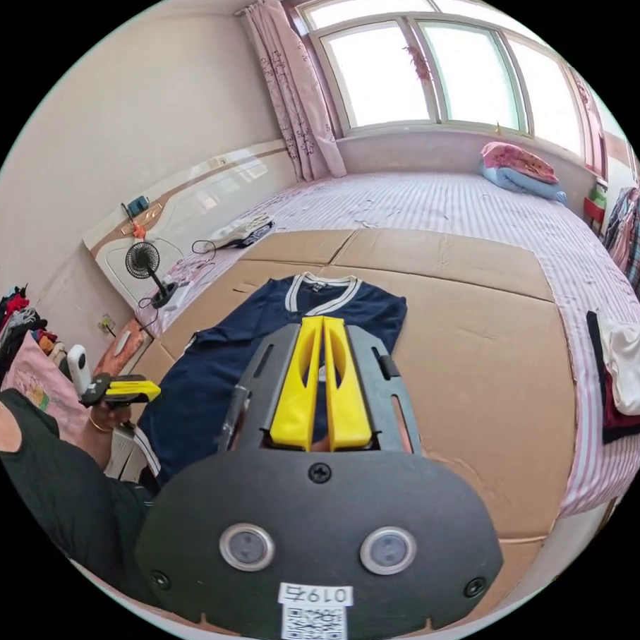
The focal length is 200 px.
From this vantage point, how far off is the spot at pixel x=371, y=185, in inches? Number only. 62.1
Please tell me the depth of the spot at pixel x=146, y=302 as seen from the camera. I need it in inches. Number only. 44.0
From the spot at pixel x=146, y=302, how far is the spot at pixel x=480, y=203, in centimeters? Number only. 237.9
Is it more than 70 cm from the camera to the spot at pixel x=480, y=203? Yes.
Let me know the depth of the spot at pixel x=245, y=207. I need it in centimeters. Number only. 187.1
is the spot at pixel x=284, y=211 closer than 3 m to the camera Yes.
